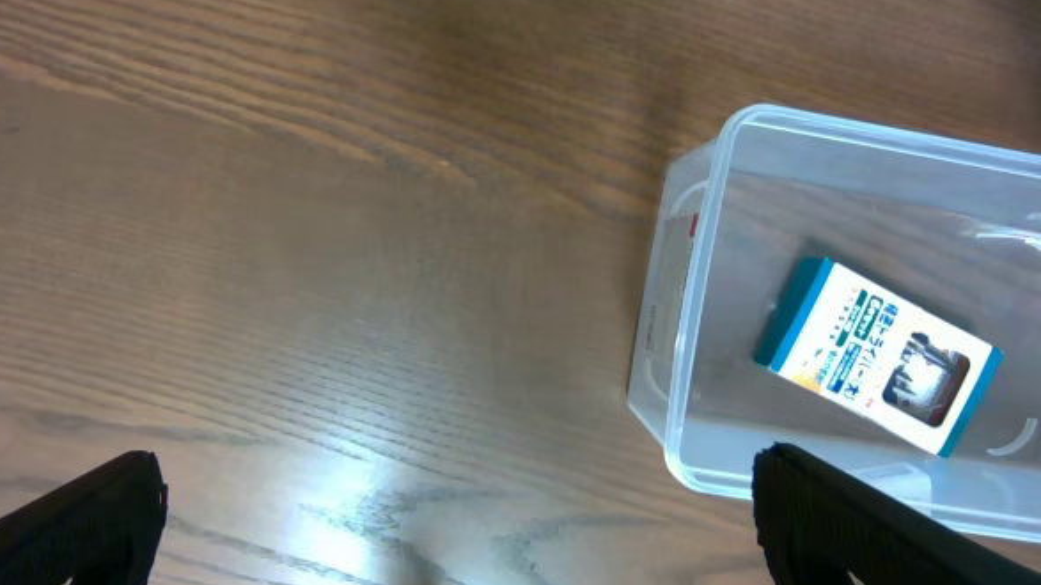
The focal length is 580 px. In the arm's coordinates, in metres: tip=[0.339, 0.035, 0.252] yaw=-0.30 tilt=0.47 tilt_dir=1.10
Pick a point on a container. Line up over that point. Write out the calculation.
Container: pixel (908, 204)
Spot straight below the gripper: (439, 324)
Error right in the image ≈ 0.308 m
Error up in the image ≈ 0.081 m
Image right, in the arm's axes = (cos(yaw), sin(yaw)) = (cos(-0.30), sin(-0.30)) = (0.955, -0.296)
Image up, in the arm's axes = (-sin(yaw), cos(yaw)) = (0.296, 0.955)
Move = error right × image right + error up × image up = 0.308 × (0.955, -0.296) + 0.081 × (0.296, 0.955) = (0.318, -0.014) m
New position = tip + move = (0.339, 0.035) + (0.318, -0.014) = (0.657, 0.021) m
Length of the move = √(0.318² + (-0.014)²) = 0.318 m
Lined up to begin with (within 0.02 m)? 0.318 ≥ 0.02, so no
